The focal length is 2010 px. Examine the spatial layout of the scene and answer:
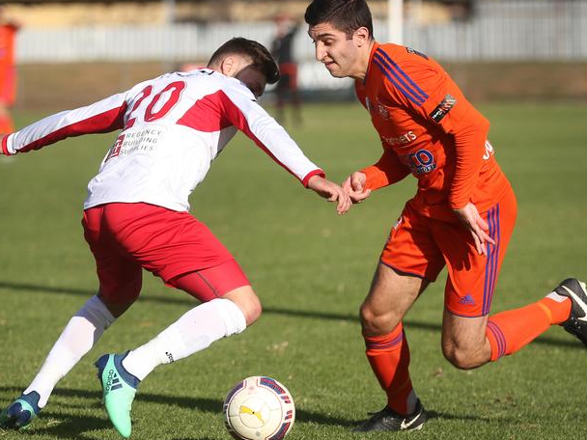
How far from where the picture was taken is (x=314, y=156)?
128 feet

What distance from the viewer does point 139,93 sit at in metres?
9.77

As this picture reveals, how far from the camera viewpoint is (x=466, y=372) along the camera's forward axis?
1275 centimetres

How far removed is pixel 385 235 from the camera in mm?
23688

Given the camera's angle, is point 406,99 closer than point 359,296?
Yes

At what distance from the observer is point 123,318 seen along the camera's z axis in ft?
52.4

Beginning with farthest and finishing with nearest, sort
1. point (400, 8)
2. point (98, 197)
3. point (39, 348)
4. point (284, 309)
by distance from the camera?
point (400, 8)
point (284, 309)
point (39, 348)
point (98, 197)

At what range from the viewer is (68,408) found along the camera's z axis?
1091 cm

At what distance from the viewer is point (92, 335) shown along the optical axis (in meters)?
10.1

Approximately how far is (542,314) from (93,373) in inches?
128

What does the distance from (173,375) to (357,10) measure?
3.75m

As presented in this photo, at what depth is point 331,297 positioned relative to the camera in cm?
1737

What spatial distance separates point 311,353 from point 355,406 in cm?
251

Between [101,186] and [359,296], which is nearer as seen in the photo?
[101,186]

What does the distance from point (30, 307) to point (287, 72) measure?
40002mm

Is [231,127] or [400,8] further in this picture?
[400,8]

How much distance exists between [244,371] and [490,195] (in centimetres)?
326

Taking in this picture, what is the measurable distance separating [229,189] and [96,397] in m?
20.0

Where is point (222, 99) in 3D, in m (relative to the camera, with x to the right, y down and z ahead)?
(-0.33, -0.55, 9.28)

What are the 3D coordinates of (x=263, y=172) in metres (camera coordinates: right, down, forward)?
(-0.55, -0.86, 36.34)

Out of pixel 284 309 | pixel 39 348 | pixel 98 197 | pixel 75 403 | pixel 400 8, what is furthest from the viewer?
pixel 400 8

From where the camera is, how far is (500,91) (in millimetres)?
76380

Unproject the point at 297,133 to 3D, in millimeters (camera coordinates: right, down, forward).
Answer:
(106, -2103, 48970)
